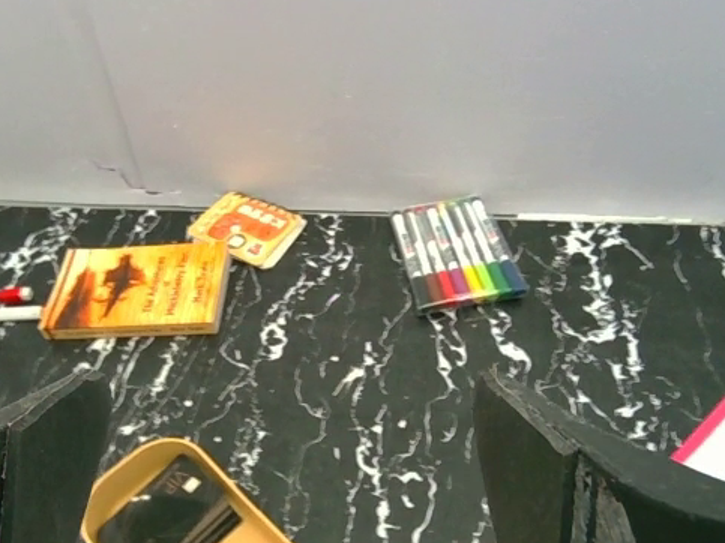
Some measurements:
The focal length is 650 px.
The real-world distance between the point at (418,246) and the point at (502,317) is approximately 113 millimeters.
Between the point at (105,477) and the point at (63,494), the one closer to the camera is the point at (63,494).
From the look of it, the point at (418,246) is 664 millimeters from the camera.
In this photo, of the point at (574,437) and the point at (536,231), the more distant one is the point at (536,231).
The scene depth at the point at (485,53) is 605 millimeters.
The camera is separated from the point at (502,317) by 610 millimeters.
